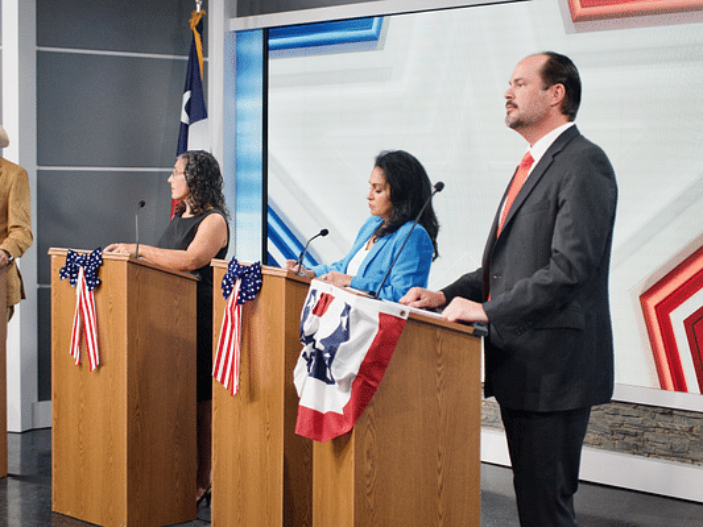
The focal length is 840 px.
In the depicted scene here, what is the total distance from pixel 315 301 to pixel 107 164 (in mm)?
3320

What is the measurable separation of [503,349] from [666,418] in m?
2.32

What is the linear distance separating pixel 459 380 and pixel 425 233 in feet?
3.52

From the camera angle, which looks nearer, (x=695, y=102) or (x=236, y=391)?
(x=236, y=391)

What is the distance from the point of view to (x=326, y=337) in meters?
2.20

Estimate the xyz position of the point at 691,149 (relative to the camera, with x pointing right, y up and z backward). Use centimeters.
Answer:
(163, 55, -409)

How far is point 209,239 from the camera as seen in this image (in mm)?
3556

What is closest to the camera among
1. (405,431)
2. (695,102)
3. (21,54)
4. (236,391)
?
(405,431)

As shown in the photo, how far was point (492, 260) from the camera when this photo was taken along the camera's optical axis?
232 cm

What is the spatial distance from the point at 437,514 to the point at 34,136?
3.82 m

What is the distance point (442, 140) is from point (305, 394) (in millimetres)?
2775

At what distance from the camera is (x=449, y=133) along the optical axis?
473 centimetres

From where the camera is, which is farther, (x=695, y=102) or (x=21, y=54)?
(x=21, y=54)

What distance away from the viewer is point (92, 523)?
3368 mm

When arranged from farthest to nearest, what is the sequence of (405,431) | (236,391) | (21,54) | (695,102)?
(21,54)
(695,102)
(236,391)
(405,431)

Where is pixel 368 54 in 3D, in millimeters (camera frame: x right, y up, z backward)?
(101, 1247, -4996)

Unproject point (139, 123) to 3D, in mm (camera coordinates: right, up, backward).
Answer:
(-1361, 900, -5309)

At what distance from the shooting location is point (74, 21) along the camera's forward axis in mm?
5115

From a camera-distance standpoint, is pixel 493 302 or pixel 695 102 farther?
pixel 695 102

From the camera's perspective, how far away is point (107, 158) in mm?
5223

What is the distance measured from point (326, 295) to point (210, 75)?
347 cm

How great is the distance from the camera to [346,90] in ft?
16.7

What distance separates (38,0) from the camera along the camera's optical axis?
16.3ft
